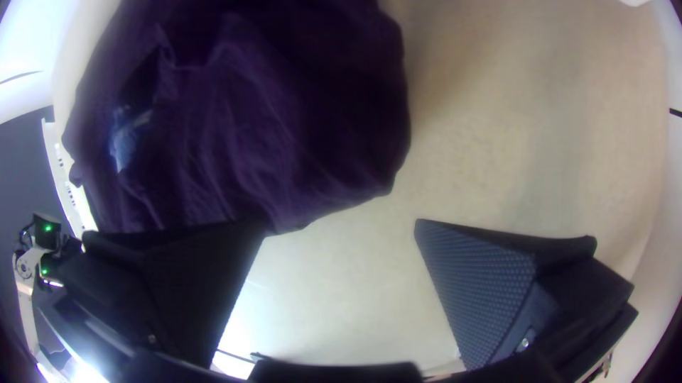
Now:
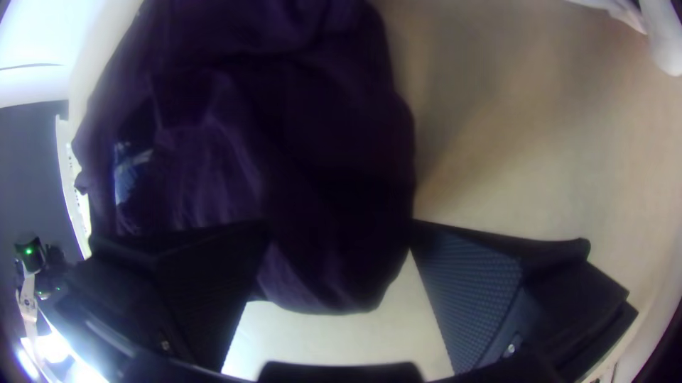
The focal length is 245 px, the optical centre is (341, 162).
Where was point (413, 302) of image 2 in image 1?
[418, 214]
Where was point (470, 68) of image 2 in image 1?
out of view
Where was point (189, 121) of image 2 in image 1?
[198, 59]
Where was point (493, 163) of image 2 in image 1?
[472, 74]
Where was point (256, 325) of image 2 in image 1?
[266, 272]
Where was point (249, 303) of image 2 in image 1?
[258, 247]
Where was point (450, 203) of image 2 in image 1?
[440, 110]
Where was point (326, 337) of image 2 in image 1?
[338, 270]
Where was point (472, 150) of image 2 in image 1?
[452, 63]
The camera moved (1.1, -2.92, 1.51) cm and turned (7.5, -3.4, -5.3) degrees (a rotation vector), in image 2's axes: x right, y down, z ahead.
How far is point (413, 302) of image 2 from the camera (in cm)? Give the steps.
Same point in image 1: (418, 214)
Lens distortion: too large to triangulate
Estimated depth: about 13.3 cm
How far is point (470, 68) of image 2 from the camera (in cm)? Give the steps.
Same point in image 1: out of view, so can't triangulate
Estimated depth: about 10.4 cm
